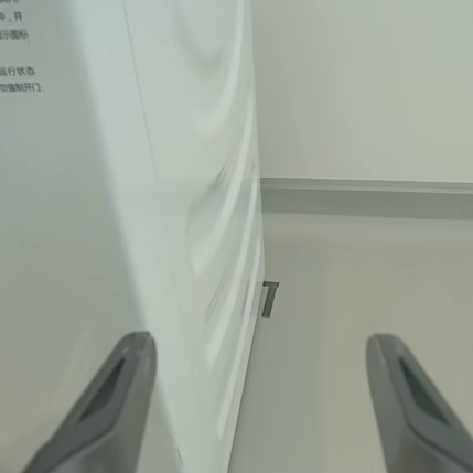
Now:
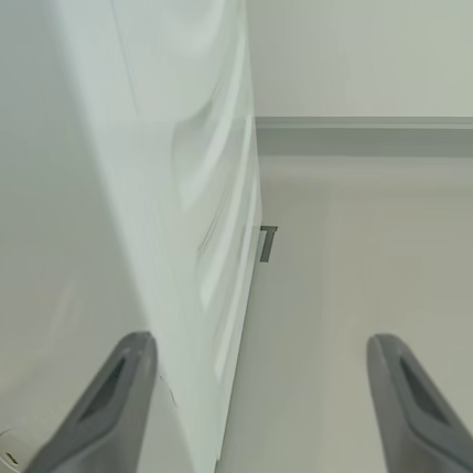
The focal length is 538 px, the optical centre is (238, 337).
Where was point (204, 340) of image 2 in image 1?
[209, 396]
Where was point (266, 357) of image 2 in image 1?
[267, 411]
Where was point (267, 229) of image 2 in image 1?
[269, 285]
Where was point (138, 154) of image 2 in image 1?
[158, 232]
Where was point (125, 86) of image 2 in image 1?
[150, 174]
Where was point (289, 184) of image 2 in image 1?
[292, 242]
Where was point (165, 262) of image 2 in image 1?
[178, 327]
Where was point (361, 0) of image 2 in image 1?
[362, 76]
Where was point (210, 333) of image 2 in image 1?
[215, 389]
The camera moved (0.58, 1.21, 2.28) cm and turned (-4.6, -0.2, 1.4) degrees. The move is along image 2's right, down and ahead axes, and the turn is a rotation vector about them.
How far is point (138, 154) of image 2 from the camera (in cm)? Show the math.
Match in image 1: (158, 232)
Lens distortion: small
Without the rotation = (158, 232) rotated by (4.6, 0.2, -1.4) degrees = (155, 188)
Parallax in y = 188 - 154 = 34 px
Pixels from centre = 188 - 337 = -149 px
Depth = (focal length * move down - pixels from centre * move ahead) / parallax = (538 * 1.21 - (-149) * 2.28) / 34 = (650.98 - (-339.72)) / 34 = 990.7 / 34 = 29.1 cm
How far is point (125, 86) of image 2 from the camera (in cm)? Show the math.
Match in image 1: (150, 174)
Lens distortion: small
Without the rotation = (150, 174) rotated by (4.6, 0.2, -1.4) degrees = (145, 128)
Parallax in y = 128 - 86 = 42 px
Pixels from centre = 128 - 337 = -209 px
Depth = (focal length * move down - pixels from centre * move ahead) / parallax = (538 * 1.21 - (-209) * 2.28) / 42 = (650.98 - (-476.52)) / 42 = 1127.5 / 42 = 26.8 cm
